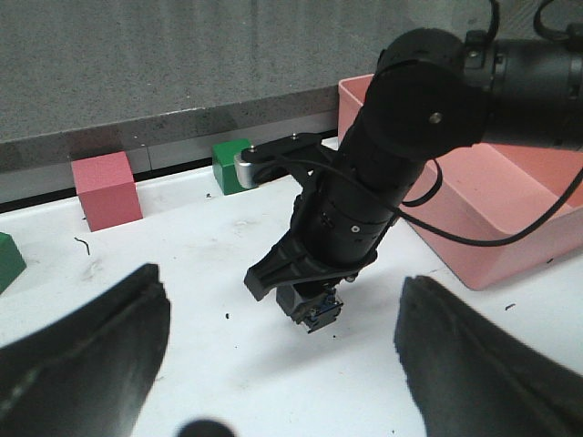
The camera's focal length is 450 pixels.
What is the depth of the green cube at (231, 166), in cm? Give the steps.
True size ≈ 6.7 cm
Edge pixels: (231, 141), (231, 193)
Size in pixels = 193 − 141 = 52 px
Distance = focal length × true size ÷ size in pixels = 450 × 6.7 ÷ 52 = 58.0 cm
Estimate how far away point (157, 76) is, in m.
0.605
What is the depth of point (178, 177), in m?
0.593
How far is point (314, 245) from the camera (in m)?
0.322
